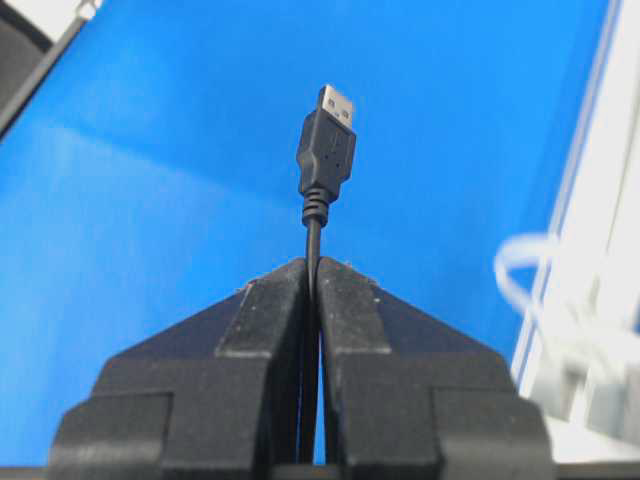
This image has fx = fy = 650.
Operator: Is point (90, 312) set back farther from the camera than point (611, 443)? Reply YES or NO.
Robot: YES
Operator: For point (262, 304) and point (499, 259), whose distance to the camera is larger?
Robot: Point (499, 259)
Operator: How far does point (448, 161) lie from the point of view of this shot, in inches?
Robot: 10.7 inches
Operator: the camera and point (592, 114) more than 4 inches apart? Reply YES or NO.
Robot: YES
Operator: What is the depth value of point (452, 191), in inches?
Robot: 10.4 inches
